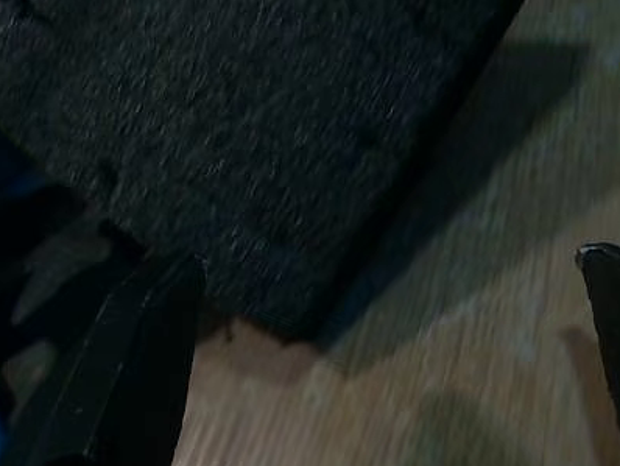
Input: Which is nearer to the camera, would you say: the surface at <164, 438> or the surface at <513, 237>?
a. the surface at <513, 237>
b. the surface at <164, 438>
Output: b
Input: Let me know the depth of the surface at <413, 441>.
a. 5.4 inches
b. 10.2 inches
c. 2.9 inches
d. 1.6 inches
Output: a
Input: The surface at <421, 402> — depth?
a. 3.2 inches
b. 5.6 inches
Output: b
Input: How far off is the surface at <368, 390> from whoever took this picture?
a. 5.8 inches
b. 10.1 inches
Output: a
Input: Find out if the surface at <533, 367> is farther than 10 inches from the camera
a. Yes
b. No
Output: b
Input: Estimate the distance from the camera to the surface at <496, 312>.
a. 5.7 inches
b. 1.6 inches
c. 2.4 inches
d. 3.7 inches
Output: a
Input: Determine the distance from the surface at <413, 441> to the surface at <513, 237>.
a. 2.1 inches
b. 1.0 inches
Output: a
